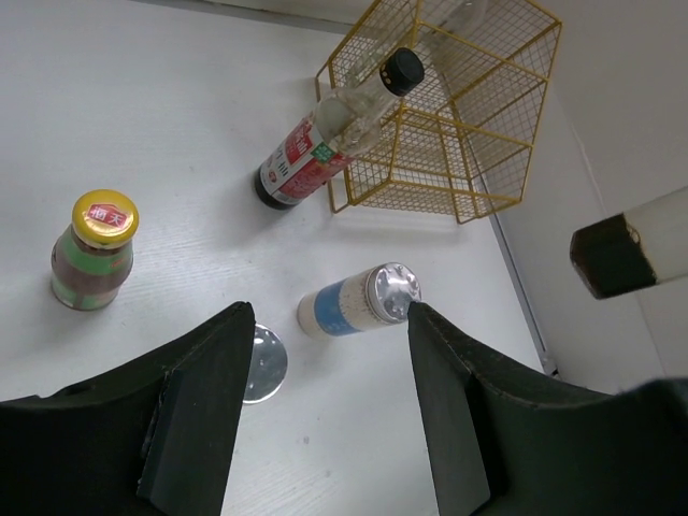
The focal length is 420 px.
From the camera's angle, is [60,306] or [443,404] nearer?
[443,404]

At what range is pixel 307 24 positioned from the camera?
2.082ft

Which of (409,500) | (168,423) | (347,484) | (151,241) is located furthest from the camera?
(409,500)

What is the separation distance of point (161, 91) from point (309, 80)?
214 mm

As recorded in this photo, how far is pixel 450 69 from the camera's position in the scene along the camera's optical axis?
0.79 m

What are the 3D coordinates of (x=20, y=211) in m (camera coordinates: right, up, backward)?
(-0.289, 0.047, -0.368)

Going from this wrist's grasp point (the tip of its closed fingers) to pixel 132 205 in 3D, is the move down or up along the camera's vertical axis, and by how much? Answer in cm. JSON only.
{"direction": "up", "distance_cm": 5.0}

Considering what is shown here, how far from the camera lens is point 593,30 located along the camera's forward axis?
0.67 metres

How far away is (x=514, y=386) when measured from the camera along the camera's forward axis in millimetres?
73

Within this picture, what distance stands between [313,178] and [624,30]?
1.858ft

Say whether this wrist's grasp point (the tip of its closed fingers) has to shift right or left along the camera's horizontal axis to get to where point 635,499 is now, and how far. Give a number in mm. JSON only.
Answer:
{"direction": "right", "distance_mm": 32}

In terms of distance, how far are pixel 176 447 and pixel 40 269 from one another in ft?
1.22

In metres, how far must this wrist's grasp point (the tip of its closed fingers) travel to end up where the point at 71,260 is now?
0.21

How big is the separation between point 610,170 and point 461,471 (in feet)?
2.45

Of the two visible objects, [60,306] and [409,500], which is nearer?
[60,306]

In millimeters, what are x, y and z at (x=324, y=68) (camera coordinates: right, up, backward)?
(-32, 277, -593)

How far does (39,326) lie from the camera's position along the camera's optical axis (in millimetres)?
355

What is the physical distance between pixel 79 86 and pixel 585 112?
2.375 ft

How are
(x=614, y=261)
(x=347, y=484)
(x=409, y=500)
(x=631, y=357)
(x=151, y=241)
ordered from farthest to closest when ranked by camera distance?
(x=631, y=357) > (x=409, y=500) > (x=347, y=484) > (x=151, y=241) > (x=614, y=261)

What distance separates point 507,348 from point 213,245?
0.50 meters

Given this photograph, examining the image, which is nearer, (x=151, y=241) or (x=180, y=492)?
(x=180, y=492)

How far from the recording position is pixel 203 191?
46.9cm

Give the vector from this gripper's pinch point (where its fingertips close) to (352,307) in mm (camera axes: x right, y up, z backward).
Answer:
(11, -26, -257)

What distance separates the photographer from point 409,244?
0.63 metres

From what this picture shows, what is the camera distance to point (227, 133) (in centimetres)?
50.5

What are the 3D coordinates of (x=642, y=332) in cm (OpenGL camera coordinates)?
(48.2, -11.2, -67.9)

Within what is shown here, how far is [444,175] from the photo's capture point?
27.52 inches
